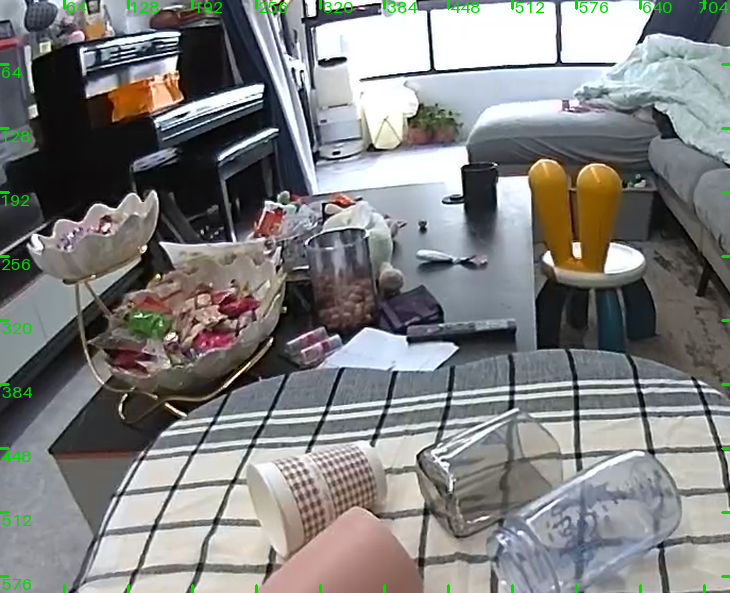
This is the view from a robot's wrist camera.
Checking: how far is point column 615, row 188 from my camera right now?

roughly 1.35 m

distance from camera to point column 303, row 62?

roughly 4.57 m

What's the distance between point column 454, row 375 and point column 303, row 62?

roughly 4.34 m

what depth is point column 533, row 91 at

roughly 4.60 m

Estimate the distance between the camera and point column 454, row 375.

roughly 0.65 m

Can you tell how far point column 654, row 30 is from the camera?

roughly 2.95 m

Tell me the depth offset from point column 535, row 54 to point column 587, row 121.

roughly -2.11 m

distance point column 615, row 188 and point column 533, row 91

roughly 3.56 m

